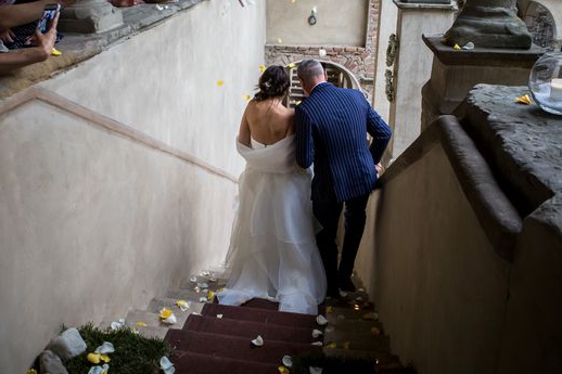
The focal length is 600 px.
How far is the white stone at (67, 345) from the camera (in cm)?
258.6
